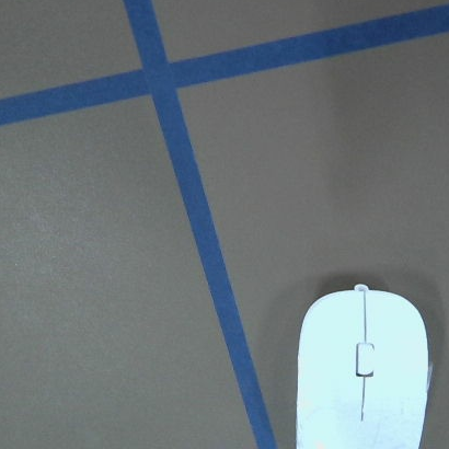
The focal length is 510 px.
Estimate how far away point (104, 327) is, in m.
0.238
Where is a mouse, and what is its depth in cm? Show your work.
Position in the image: (364, 371)
Edges: (298, 366), (429, 366)
Apparent span = 429 - 298 = 131 px
True span ~ 5.7 cm
Depth = focal length * true span / apparent span = 510 * 5.7 / 131 = 22.2 cm
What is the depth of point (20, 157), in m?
0.206
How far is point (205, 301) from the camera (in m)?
0.233
